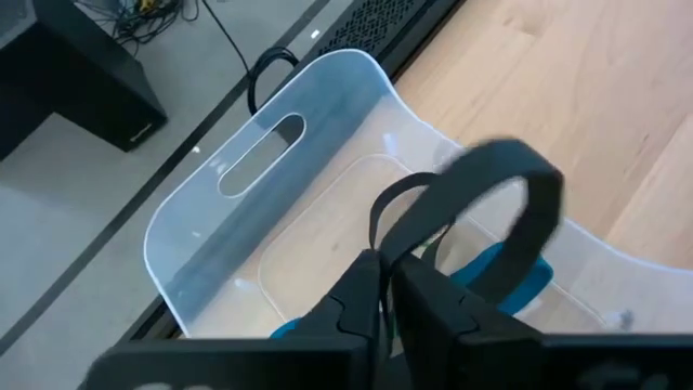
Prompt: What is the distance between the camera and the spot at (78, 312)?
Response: 128.0 cm

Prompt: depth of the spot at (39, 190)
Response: 161.9 cm

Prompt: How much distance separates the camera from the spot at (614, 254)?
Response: 17.2 cm

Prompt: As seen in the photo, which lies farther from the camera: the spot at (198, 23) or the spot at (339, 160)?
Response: the spot at (198, 23)

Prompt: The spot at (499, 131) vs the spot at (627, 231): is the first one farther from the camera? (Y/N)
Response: Y

